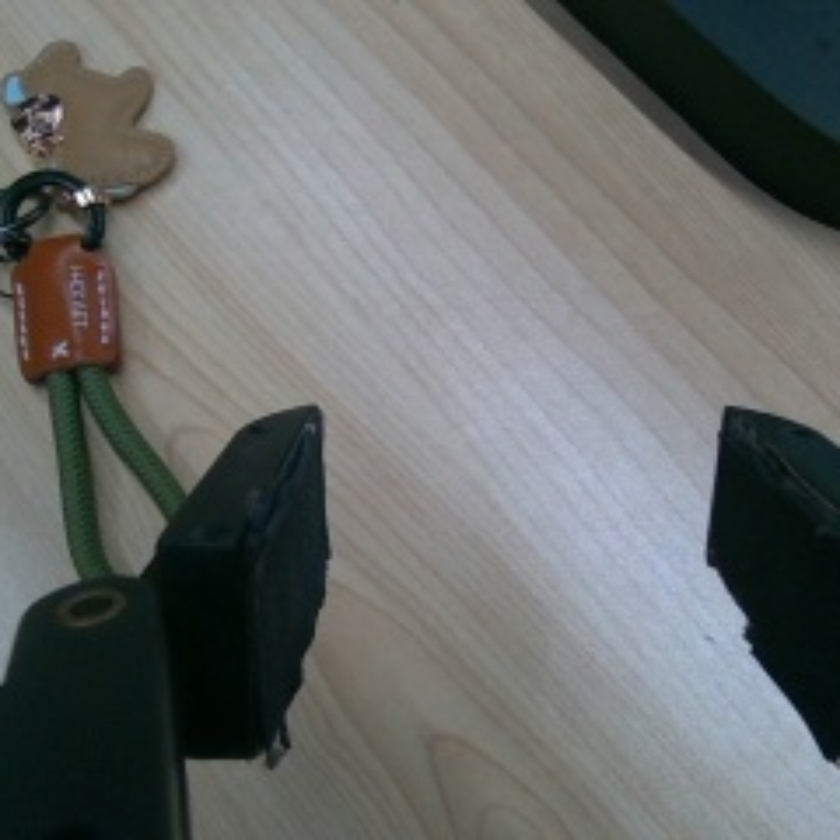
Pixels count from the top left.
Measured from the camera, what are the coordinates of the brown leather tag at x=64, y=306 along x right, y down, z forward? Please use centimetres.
[-9.8, -2.8, 19.1]
